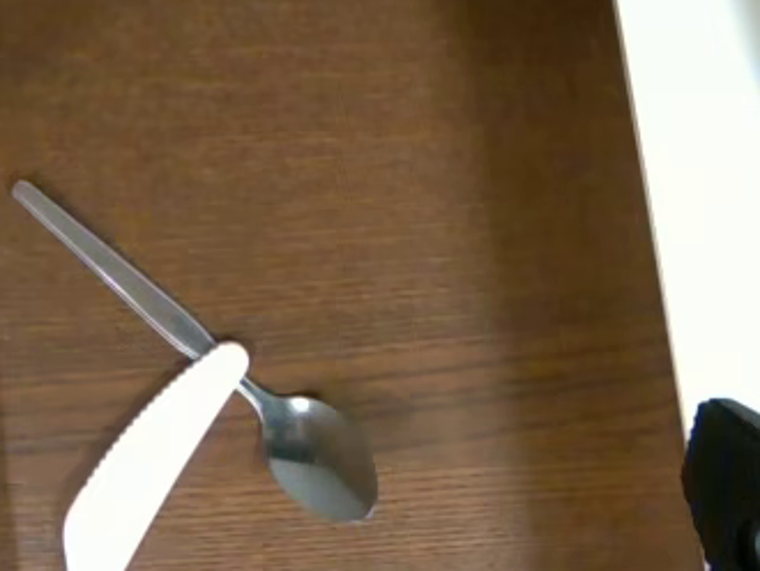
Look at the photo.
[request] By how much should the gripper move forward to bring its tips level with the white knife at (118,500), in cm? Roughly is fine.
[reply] Roughly 8 cm.
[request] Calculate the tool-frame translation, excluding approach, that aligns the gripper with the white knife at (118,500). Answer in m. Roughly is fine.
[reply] 0.06 m left; 0.11 m down.
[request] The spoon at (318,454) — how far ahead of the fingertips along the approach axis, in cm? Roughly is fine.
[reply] Roughly 9 cm.
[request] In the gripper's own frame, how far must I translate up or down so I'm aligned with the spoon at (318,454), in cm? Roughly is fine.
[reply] 9 cm down.
